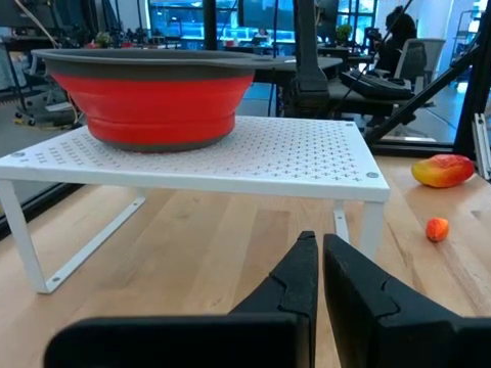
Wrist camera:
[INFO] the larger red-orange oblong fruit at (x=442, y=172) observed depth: 57.4 cm
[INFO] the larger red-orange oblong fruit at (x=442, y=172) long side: 11.2 cm
